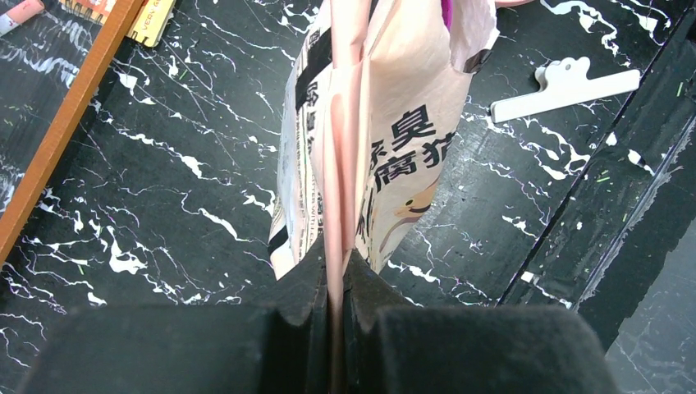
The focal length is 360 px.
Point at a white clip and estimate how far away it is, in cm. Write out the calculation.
Location: (569, 89)
Edge pixels: (558, 61), (568, 105)
Size in the image = sqrt((568 - 558)^2 + (105 - 61)^2) = 45 px
Actual size: about 4.6 cm
Depth = focal length * actual size / size in the image = 360 * 4.6 / 45 = 36.8 cm
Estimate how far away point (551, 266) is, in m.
0.368
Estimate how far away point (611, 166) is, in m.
0.363
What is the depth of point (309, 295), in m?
0.084
